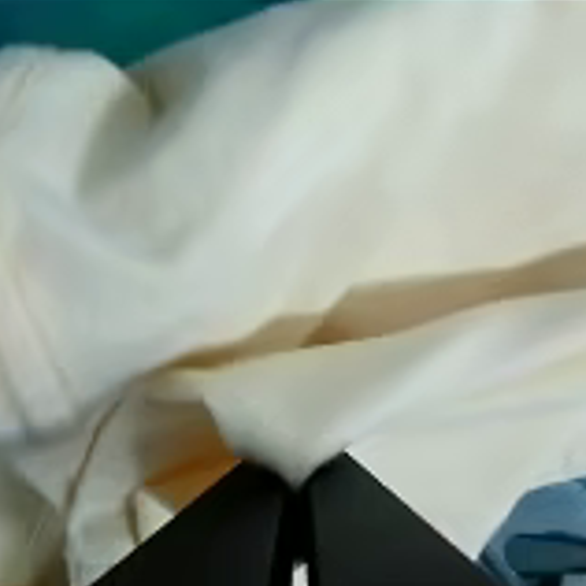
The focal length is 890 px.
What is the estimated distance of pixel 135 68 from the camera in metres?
0.165

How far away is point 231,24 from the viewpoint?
6.54 inches

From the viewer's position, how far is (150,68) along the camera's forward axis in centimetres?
16.5

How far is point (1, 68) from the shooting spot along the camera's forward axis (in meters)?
0.153
